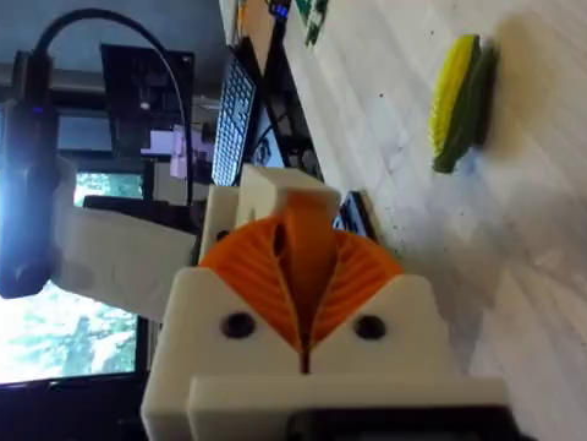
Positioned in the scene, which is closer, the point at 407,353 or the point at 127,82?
the point at 407,353

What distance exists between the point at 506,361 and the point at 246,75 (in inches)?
26.65

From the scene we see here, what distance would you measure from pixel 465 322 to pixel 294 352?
229mm

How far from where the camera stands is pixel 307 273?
0.565 ft

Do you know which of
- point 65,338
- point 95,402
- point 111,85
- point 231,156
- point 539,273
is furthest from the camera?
point 65,338

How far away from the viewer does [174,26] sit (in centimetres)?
271.0

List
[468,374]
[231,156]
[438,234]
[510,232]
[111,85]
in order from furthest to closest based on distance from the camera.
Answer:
[111,85] > [231,156] > [438,234] > [468,374] > [510,232]

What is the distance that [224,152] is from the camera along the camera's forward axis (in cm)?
107.3

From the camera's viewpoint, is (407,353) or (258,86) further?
(258,86)

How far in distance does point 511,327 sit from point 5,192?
1.033ft

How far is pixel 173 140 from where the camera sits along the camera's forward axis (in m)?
2.24

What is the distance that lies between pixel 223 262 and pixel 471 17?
0.909 feet

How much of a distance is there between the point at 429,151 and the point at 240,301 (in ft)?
0.89

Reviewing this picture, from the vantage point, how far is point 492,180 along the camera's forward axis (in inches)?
11.83

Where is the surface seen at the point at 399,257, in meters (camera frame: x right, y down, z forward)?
(0.098, 0.035, 0.417)

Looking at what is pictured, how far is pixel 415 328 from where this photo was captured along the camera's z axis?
0.473 feet

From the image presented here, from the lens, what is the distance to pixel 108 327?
9.058ft

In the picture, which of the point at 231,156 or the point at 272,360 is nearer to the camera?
the point at 272,360

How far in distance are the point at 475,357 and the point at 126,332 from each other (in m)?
2.79

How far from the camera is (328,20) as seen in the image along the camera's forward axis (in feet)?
2.03

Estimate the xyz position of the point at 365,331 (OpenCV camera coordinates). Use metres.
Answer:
(0.023, 0.036, 0.147)

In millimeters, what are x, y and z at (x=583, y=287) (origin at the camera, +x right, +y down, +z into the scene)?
(151, 35, 234)

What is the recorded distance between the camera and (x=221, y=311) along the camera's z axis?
0.475 feet
